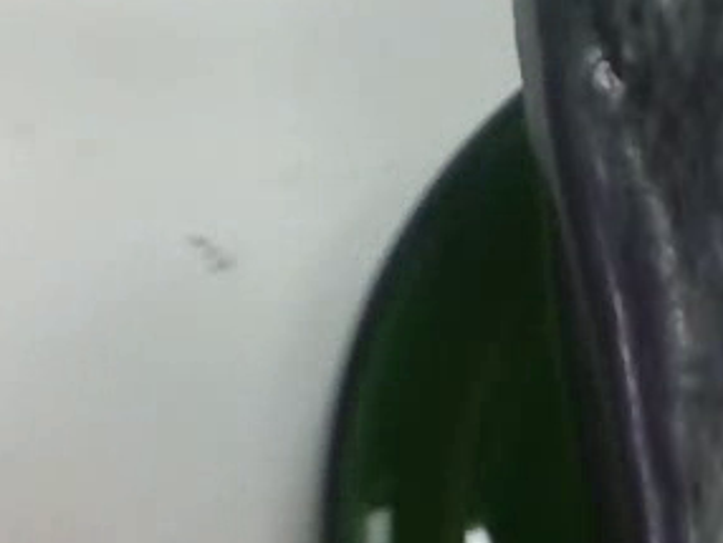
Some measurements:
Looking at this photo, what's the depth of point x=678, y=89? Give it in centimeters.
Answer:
17.6
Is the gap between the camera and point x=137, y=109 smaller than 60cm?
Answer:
Yes.
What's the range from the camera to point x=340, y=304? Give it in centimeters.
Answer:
31.2
